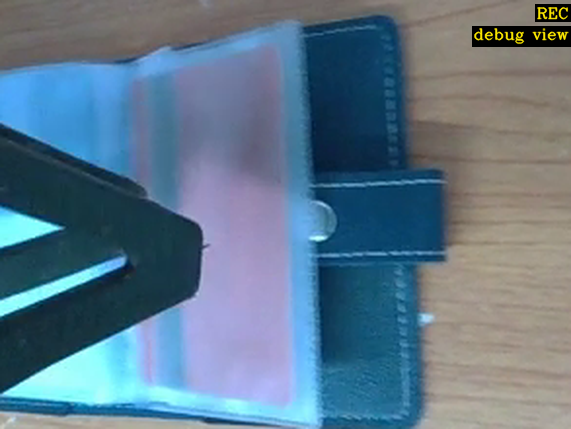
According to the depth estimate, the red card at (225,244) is 191 mm from the camera.
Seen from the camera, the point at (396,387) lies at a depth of 191 mm.
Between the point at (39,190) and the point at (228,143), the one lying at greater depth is the point at (228,143).
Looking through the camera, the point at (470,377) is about 190 mm away.
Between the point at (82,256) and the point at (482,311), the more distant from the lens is the point at (482,311).
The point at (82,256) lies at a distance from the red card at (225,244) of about 45 mm.
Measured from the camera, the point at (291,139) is 179 mm away.
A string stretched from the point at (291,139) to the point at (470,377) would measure 73 mm.
